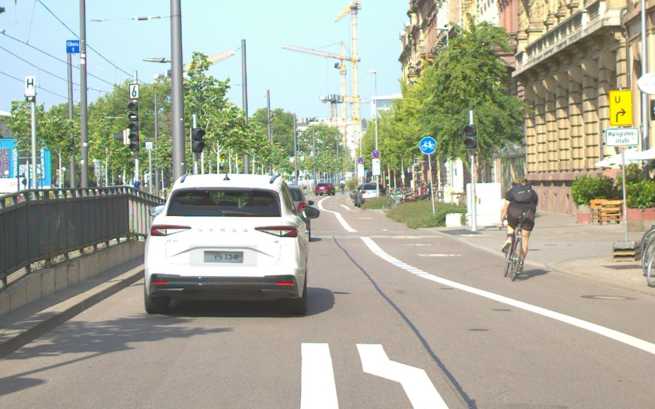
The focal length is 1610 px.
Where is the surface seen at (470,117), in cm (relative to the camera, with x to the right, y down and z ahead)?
(493, -299, 5572)

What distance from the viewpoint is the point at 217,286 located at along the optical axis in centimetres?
1672

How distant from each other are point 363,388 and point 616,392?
1.88 meters

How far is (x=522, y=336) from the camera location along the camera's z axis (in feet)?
53.2

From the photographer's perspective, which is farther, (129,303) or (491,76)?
(491,76)

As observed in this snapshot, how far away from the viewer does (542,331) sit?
1683 centimetres

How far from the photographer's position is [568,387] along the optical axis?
12.3 meters

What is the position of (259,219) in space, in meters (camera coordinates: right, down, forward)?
(-0.72, 0.15, 16.81)

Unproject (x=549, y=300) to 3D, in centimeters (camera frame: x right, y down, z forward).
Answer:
(292, 125, 2125)

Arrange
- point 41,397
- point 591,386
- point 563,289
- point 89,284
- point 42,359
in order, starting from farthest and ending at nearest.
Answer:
1. point 563,289
2. point 89,284
3. point 42,359
4. point 591,386
5. point 41,397

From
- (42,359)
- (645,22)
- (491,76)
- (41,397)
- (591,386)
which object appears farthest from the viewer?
(491,76)

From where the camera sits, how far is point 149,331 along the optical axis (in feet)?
53.1

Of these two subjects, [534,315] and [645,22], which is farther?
[645,22]

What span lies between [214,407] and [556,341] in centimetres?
572

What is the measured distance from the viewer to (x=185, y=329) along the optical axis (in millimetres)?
16239

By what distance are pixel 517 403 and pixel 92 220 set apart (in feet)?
40.5

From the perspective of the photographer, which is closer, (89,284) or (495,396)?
(495,396)

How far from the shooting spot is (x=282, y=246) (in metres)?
16.8

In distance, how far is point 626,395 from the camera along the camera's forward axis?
1191 cm

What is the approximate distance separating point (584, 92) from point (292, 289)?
4818 centimetres

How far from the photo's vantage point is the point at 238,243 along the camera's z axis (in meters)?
16.7

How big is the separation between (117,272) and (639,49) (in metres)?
30.4

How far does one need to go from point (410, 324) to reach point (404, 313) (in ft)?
5.21
